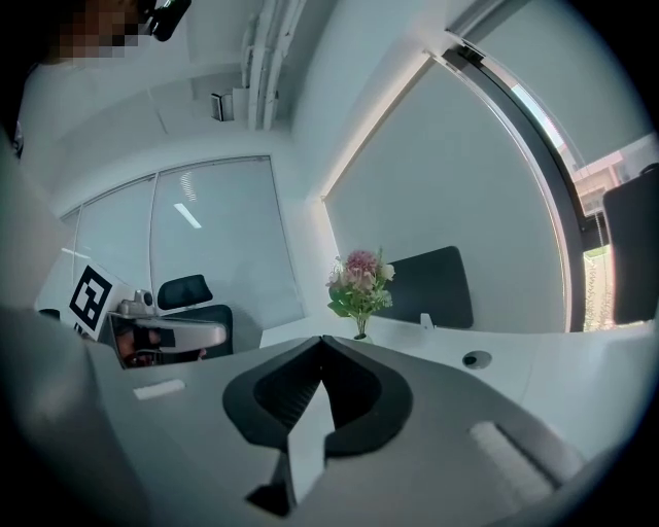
Q: If I'm looking through this camera, how far away is the spot at pixel (334, 225)?
[A] 68.9 centimetres
[B] 238.8 centimetres
[C] 128.2 centimetres
A: [C] 128.2 centimetres
Q: Is the camera closer to the spot at pixel (444, 202) than to the spot at pixel (328, 184)?
[A] No
[B] Yes
A: [B] Yes
Q: So how far away from us is the spot at pixel (184, 240) in this picture?
[A] 96.4 centimetres
[B] 24.6 centimetres
[C] 48.7 centimetres
[D] 12.4 centimetres
A: [A] 96.4 centimetres
Q: Guess how far the spot at pixel (234, 195) is from the lens.
[A] 117.4 centimetres
[B] 166.4 centimetres
A: [A] 117.4 centimetres
